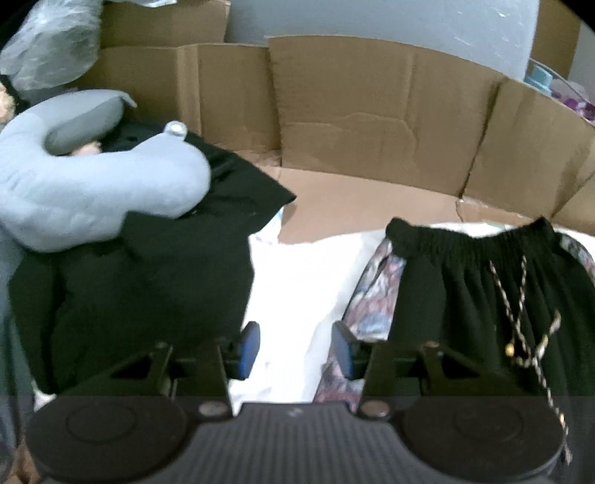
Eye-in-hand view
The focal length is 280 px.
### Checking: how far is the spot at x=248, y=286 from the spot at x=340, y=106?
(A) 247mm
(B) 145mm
A

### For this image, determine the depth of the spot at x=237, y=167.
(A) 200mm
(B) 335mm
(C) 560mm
B

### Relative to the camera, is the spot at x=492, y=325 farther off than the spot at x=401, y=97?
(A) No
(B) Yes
A

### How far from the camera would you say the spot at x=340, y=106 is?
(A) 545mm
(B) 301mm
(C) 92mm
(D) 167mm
B

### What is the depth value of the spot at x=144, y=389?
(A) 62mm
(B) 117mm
A

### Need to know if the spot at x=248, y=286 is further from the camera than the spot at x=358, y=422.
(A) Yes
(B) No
A

